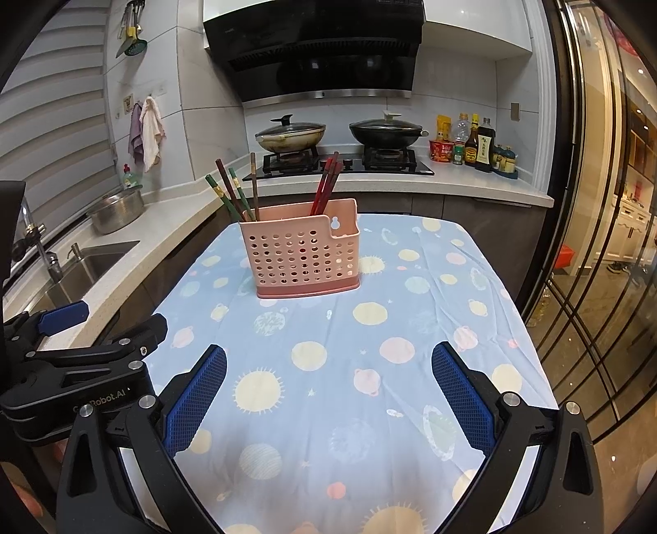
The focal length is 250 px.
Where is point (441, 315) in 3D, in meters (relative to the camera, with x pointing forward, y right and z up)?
(0.381, 0.180, -0.063)

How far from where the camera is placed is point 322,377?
30.9 centimetres

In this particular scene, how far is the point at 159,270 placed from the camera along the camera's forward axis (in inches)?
21.82

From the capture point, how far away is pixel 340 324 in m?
0.384

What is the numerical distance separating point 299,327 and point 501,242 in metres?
0.939

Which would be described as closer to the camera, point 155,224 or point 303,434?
point 303,434

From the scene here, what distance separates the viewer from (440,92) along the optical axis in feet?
3.302

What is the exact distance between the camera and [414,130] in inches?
33.65

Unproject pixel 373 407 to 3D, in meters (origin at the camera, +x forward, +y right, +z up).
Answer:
(0.269, 0.051, -0.155)

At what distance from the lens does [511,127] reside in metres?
0.897

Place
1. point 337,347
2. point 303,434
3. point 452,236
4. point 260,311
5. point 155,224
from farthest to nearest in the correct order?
point 155,224
point 452,236
point 260,311
point 337,347
point 303,434

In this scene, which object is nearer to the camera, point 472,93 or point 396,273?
point 396,273

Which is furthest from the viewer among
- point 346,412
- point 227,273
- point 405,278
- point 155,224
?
point 155,224

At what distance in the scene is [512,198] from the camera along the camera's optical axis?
75.3 cm

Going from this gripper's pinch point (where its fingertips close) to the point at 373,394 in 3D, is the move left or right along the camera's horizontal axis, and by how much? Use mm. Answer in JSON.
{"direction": "right", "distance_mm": 51}

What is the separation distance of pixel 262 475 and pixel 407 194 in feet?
2.842

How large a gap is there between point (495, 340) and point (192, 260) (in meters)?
0.781

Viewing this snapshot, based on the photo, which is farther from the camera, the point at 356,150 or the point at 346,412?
the point at 356,150

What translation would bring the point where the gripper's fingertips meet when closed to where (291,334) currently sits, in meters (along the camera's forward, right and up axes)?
(0.241, -0.059, -0.051)

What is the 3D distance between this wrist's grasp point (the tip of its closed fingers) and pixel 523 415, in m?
0.097

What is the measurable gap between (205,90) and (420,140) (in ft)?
3.618

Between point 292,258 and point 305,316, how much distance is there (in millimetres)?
94

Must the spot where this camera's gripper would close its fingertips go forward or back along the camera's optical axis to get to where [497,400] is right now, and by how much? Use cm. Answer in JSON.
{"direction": "back", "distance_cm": 6.8}

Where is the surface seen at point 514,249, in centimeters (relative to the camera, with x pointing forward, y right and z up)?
(89.2, 79.9, 11.4)

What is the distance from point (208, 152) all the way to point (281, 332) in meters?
0.935

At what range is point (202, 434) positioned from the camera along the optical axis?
23.7 centimetres

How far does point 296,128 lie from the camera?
37.35 inches
